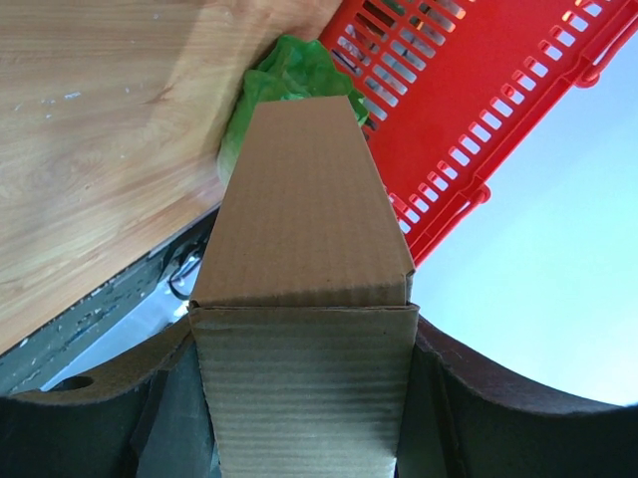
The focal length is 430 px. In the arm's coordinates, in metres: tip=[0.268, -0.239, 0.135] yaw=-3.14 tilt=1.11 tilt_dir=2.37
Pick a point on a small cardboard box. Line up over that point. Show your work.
Small cardboard box: pixel (305, 314)
Spot straight below the gripper: (4, 79)
Gap right in the picture ≈ 0.002 m
Gap up in the picture ≈ 0.055 m, after correcting for the viewing angle (in raw pixels, the point is below the landing spot)
Picture right, in the arm's axes = (cos(yaw), sin(yaw)) = (cos(-3.14), sin(-3.14)) = (-1.000, -0.002)
Picture up, in the arm's axes = (-sin(yaw), cos(yaw)) = (0.002, -1.000)
Move = gap right × picture right + gap up × picture up = 0.002 × (-1.000, -0.002) + 0.055 × (0.002, -1.000) = (-0.002, -0.055) m
Target = tip + move = (0.268, -0.239) + (-0.002, -0.055) = (0.266, -0.294) m
Distance to move = √((-0.002)² + (-0.055)²) = 0.055 m
Lined up to begin with (within 0.02 m)? 0.055 ≥ 0.02, so no
